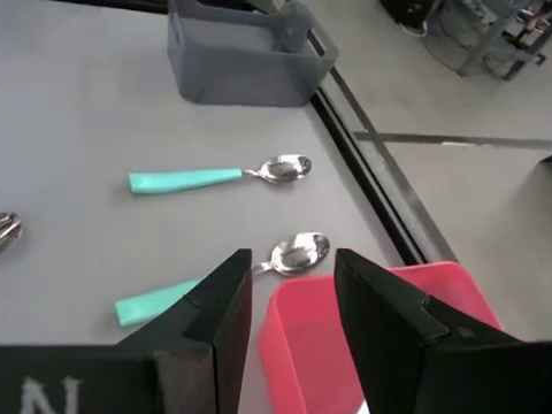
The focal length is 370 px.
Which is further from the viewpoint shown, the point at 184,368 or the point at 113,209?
the point at 113,209

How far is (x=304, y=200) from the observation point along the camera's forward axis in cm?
40.5

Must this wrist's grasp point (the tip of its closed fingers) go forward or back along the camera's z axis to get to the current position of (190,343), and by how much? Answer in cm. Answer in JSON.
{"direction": "back", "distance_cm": 5.4}

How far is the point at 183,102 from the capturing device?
1.427 ft

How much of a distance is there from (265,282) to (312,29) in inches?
14.20

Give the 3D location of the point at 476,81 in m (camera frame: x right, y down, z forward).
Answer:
(1.547, -0.972, 2.892)

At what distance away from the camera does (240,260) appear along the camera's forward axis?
95 mm

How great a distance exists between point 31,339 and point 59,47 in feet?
1.113

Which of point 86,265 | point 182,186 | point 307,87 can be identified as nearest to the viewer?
point 86,265

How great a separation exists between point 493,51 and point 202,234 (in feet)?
10.933

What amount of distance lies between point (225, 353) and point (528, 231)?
2308 mm

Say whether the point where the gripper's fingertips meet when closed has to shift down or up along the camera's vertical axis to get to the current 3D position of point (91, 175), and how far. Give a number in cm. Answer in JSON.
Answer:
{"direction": "up", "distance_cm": 4.7}

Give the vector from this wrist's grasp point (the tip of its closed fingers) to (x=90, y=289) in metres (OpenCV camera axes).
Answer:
(-0.148, 0.044, 0.168)

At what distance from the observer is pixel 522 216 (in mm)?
2016

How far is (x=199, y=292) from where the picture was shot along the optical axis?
0.244 feet

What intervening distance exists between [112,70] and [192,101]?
10.0cm

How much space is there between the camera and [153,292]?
0.280m

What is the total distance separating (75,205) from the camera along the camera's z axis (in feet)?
1.028

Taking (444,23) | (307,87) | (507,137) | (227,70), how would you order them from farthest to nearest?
(444,23), (507,137), (307,87), (227,70)

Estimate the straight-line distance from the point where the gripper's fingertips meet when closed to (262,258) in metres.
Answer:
0.237

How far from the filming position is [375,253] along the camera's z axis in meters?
0.392

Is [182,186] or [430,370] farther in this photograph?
[182,186]

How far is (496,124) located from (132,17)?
2.670 metres

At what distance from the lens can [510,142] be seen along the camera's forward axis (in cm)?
247.2

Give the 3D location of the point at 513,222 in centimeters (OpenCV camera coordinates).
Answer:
(123.6, 8.1, 196.1)

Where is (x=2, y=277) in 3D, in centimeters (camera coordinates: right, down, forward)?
(-19.7, 5.1, 26.2)

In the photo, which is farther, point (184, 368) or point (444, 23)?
point (444, 23)
